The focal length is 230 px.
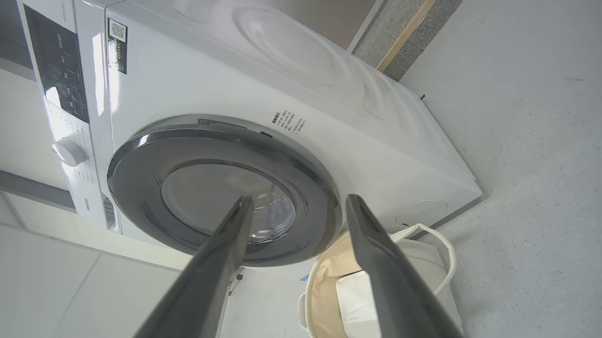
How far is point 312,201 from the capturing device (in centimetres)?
44.8

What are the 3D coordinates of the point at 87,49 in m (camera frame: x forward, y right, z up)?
(0.301, -0.289, 0.162)

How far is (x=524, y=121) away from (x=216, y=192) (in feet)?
2.269

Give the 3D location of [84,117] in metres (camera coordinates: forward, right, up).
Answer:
(0.382, -0.367, 0.087)

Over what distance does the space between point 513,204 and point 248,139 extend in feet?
1.698

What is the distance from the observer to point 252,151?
36.4cm

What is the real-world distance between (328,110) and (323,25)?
0.952 metres

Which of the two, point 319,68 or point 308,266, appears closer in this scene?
point 319,68

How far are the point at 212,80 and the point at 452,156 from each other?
0.525 meters

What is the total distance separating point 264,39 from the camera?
1.417ft

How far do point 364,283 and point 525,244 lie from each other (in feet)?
1.164

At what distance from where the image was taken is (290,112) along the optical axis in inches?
13.99

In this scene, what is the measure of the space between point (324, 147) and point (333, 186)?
7.5 centimetres

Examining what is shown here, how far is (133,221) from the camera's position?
53.2 cm

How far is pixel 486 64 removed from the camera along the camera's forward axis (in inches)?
23.94

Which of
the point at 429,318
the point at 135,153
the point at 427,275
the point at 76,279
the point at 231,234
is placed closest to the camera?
the point at 429,318

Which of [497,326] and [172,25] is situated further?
[497,326]

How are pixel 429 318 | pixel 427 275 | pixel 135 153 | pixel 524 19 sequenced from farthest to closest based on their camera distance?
pixel 524 19 > pixel 427 275 > pixel 135 153 > pixel 429 318

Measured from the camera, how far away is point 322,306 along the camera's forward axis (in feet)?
1.962

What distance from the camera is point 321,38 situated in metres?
0.636

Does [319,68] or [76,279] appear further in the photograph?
[76,279]

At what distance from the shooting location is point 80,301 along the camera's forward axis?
1.472 m

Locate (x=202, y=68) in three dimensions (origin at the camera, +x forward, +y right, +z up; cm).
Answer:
(31.4, -13.2, 13.7)
